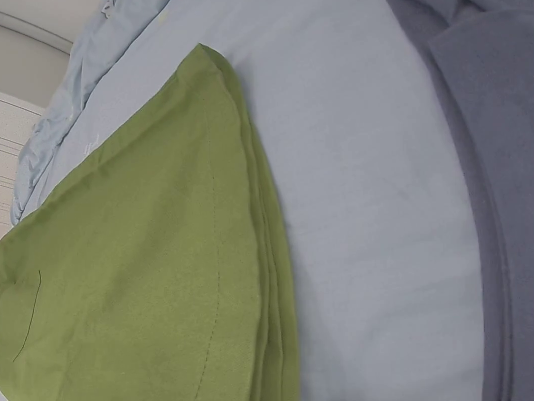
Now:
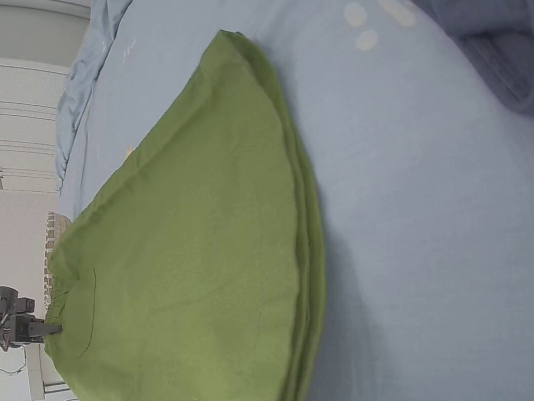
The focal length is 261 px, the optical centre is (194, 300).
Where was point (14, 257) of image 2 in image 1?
out of view
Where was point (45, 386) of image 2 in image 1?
out of view
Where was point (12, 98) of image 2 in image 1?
out of view
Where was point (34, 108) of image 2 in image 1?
out of view
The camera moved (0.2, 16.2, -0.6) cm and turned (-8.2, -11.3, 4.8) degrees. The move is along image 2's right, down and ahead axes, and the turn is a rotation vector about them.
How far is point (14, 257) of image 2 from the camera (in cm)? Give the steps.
In image 1: out of view, so can't triangulate
Depth by eye: about 237.9 cm
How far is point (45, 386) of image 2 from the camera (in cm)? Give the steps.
In image 1: out of view, so can't triangulate
Depth by eye: about 311.6 cm
